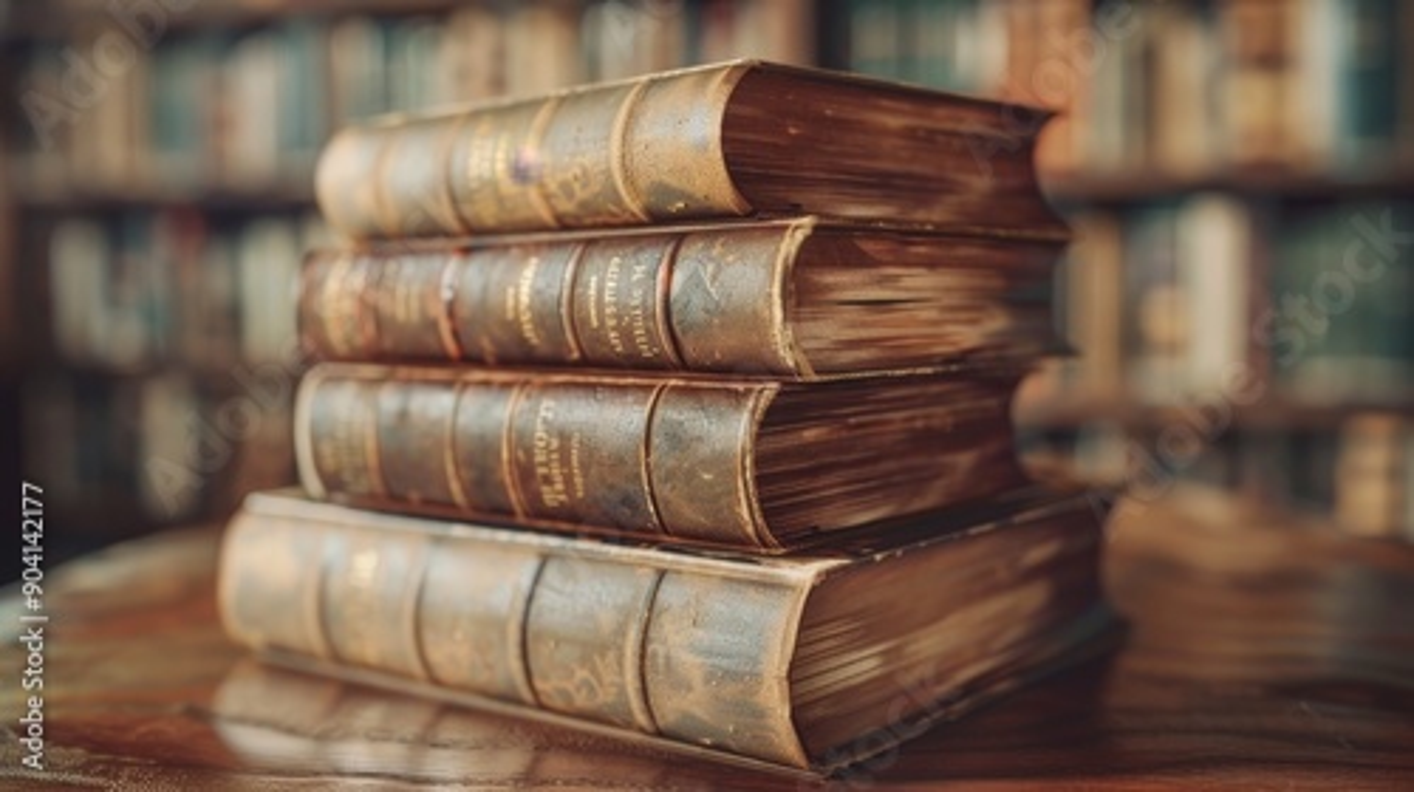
**Question:** What's the book spine at 524,626's width, in centimetres? Answer in JSON.
**Answer:** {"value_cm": 5.3}

**Question:** Need the top book in stack at 691,156's length. Measure in centimetres. Answer in JSON.
**Answer:** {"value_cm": 24.6}

**Question:** i need the depth for the antique book at 677,618
Measure in centimetres. Answer in JSON.
**Answer:** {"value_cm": 67.4}

